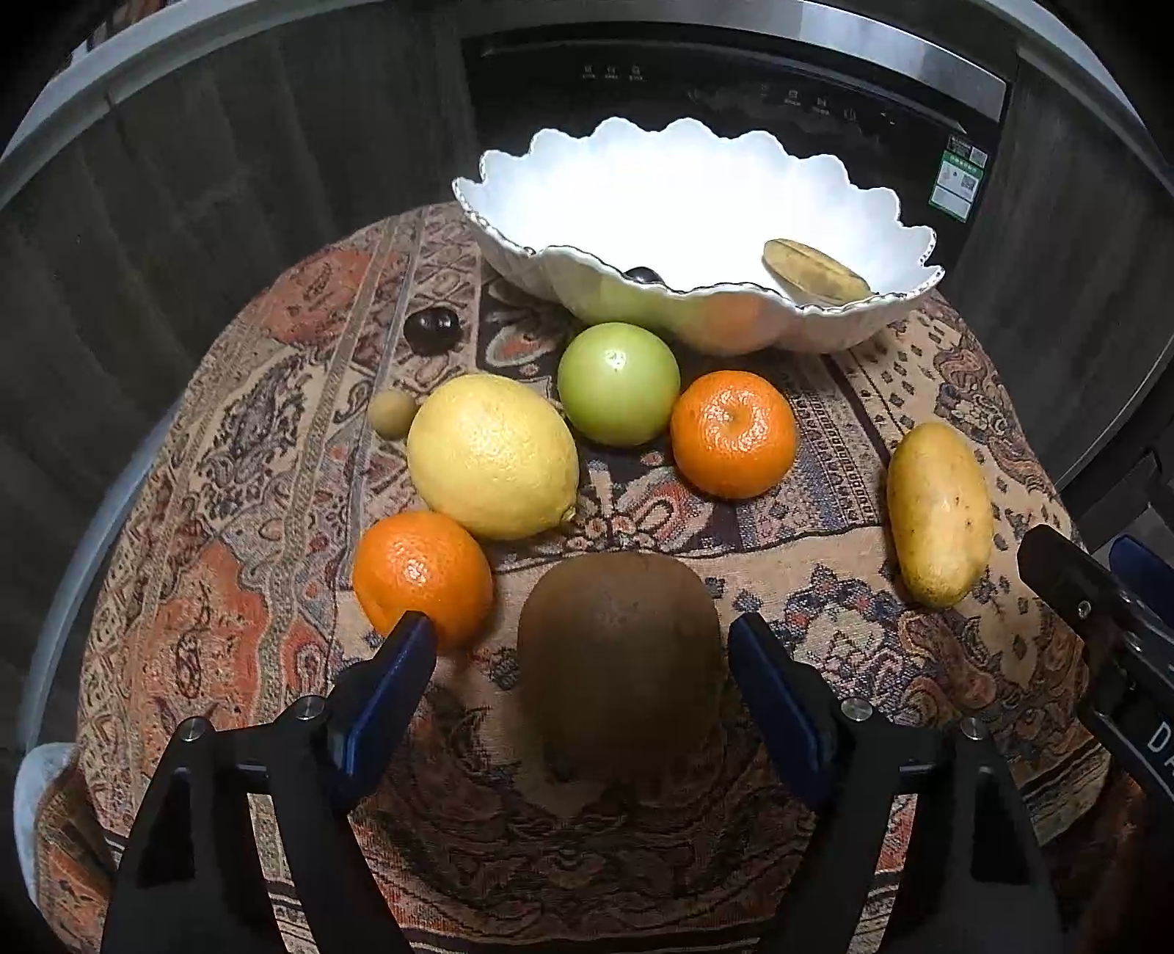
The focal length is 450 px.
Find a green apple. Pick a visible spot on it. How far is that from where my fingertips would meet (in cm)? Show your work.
Where the fingertips would meet: pixel (578, 616), depth ≈ 13.1 cm
Green apple: pixel (617, 372), depth ≈ 15.7 cm
Forward = object depth - fingertip depth = 15.7 - 13.1 = 2.6 cm
Right of the fingertips ≈ 1.4 cm
Down from the fingertips ≈ -8.0 cm
Total distance = √(forward² + right² + down²) = √(2.6² + 1.4² + (-8.0)²) = 8.5 cm
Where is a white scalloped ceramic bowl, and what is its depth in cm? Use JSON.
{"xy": [687, 203], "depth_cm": 27.9}
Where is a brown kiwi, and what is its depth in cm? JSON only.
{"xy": [621, 667], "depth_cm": 9.8}
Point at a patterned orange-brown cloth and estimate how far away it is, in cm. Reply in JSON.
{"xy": [230, 610], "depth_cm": 15.0}
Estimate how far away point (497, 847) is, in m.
0.107
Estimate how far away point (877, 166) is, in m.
0.270
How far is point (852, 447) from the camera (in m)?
0.178
